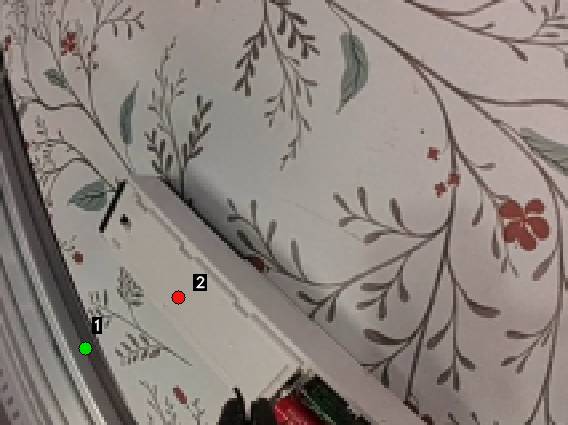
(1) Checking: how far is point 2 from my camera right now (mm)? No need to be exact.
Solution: 136
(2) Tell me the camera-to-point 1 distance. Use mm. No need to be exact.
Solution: 203
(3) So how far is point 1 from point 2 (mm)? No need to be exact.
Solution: 109
